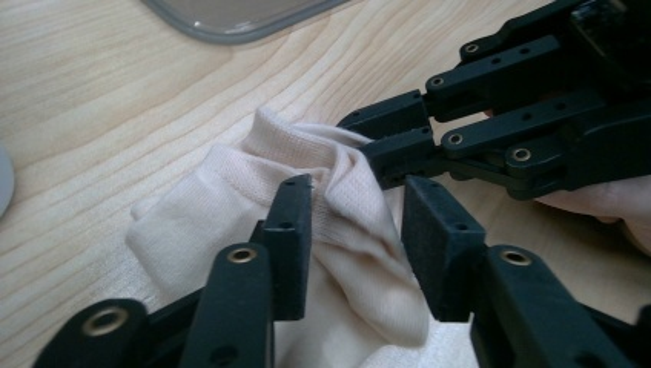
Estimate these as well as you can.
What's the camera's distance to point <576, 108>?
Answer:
Close to 10.5 centimeters.
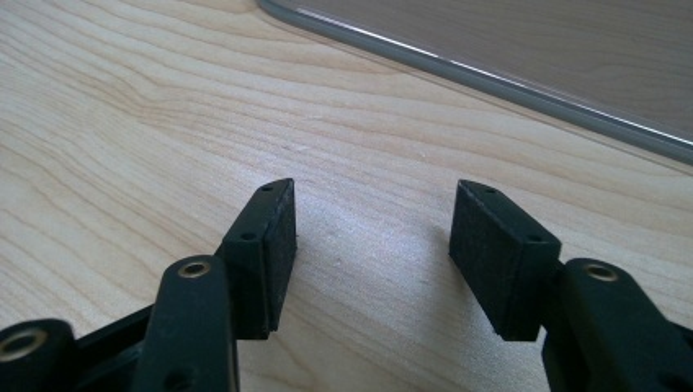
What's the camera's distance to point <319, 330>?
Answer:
Close to 9.6 centimeters.
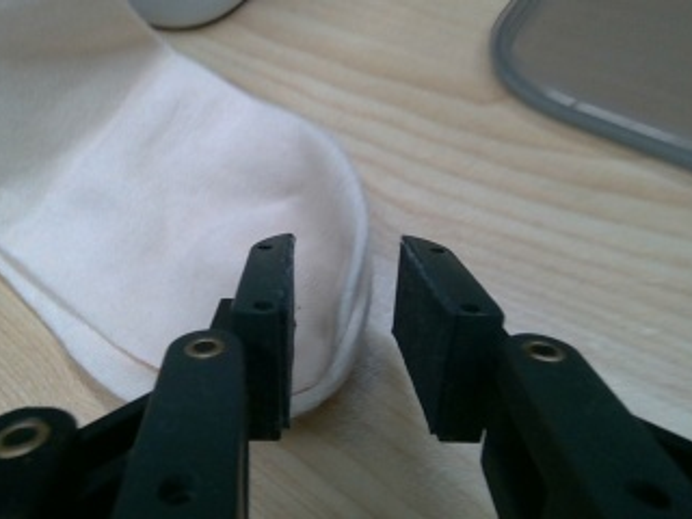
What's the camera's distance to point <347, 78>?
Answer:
Close to 17.1 centimeters.
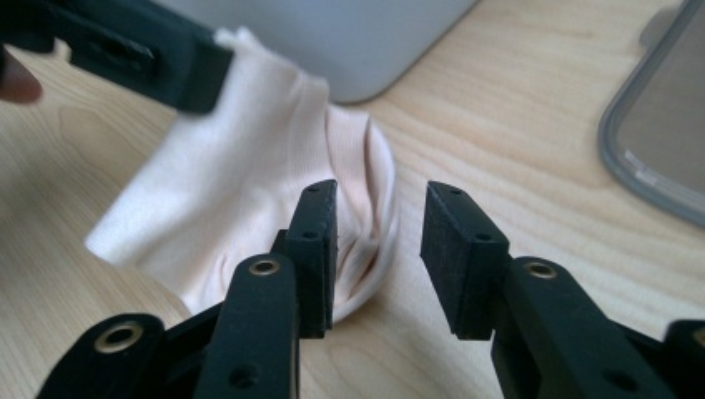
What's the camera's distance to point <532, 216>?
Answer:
Close to 14.6 centimeters.
